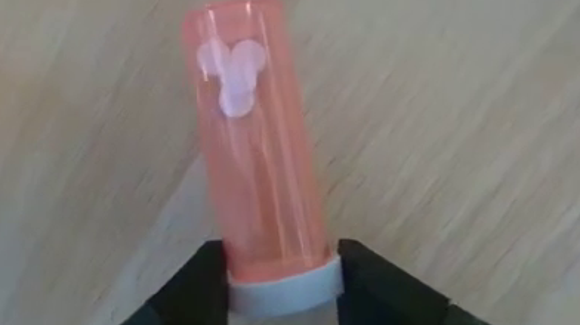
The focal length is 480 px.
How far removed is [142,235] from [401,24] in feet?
0.262

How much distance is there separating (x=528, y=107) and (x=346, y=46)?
4.3 centimetres

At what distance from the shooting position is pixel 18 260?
0.117 meters

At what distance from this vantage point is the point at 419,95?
11.6cm

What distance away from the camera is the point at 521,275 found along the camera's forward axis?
118 mm

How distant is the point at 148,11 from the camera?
116mm

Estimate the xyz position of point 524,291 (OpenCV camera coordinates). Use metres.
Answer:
(0.054, 0.030, 0.118)

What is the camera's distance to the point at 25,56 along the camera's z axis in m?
0.117

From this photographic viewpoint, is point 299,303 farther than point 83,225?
No

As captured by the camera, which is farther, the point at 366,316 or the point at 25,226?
the point at 25,226

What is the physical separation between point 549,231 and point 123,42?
0.363 feet

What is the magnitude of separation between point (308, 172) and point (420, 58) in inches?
1.46

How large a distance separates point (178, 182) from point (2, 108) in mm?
50

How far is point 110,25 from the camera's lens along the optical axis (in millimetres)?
116

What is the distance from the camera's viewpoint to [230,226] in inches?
4.04

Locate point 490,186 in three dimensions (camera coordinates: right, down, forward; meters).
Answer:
(0.045, 0.006, 0.116)

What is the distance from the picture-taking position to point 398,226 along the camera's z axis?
4.60 inches

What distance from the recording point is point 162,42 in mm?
116

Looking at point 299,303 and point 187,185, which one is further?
point 187,185

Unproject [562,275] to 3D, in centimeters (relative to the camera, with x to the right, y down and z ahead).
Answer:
(6.3, 2.6, 11.9)
